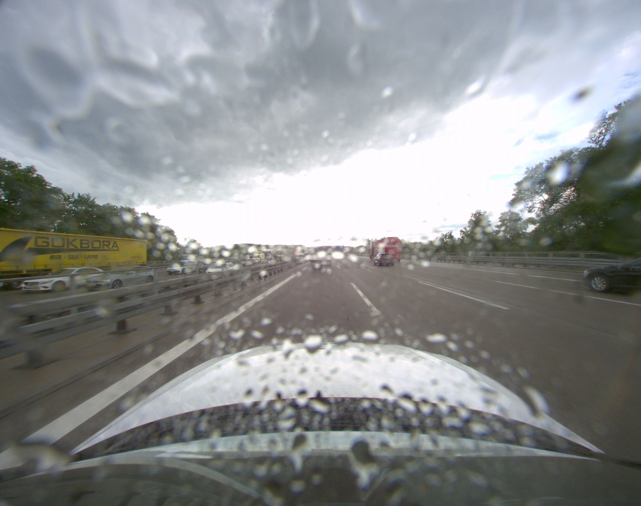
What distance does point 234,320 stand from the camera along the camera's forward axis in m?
5.50

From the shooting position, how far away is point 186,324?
5098 mm

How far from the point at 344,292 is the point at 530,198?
33.1m

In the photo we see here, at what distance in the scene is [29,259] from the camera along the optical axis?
17.1m

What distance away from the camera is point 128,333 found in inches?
173

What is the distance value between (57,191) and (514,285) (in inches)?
2044

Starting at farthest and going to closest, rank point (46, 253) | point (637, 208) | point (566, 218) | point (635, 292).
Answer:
1. point (566, 218)
2. point (46, 253)
3. point (637, 208)
4. point (635, 292)

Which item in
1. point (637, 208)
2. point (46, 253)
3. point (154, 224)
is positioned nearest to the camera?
point (637, 208)

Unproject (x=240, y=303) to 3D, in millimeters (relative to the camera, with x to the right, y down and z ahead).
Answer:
(-2585, 1543, 7296)

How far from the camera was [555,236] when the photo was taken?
25.6 metres

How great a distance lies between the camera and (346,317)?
219 inches

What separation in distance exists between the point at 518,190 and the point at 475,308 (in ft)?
120

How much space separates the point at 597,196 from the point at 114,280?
3449 cm

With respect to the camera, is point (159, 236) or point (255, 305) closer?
point (255, 305)

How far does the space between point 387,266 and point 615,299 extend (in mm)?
17887

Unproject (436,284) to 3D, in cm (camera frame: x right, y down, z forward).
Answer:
(504, 147, 1080)

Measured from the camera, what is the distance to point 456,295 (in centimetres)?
814

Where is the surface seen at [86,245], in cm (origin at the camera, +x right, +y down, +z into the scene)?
(-2098, -51, 2113)

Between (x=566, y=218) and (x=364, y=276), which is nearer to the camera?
(x=364, y=276)

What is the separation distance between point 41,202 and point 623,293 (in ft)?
167

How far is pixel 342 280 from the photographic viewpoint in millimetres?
13157

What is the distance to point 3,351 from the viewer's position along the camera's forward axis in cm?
263

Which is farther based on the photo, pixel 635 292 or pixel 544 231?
pixel 544 231
